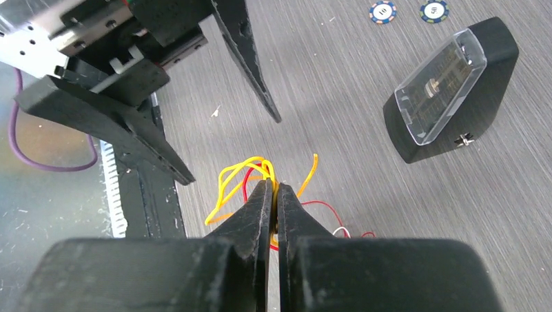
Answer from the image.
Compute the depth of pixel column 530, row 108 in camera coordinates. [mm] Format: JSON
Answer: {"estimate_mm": 381}
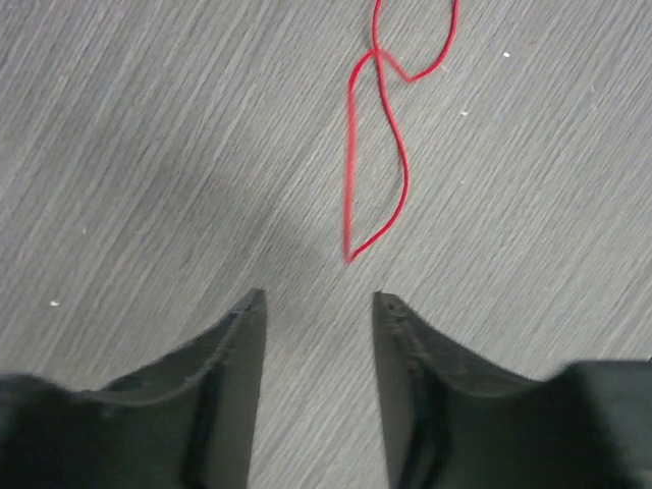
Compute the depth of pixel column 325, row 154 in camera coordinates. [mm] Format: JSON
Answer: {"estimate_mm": 206}
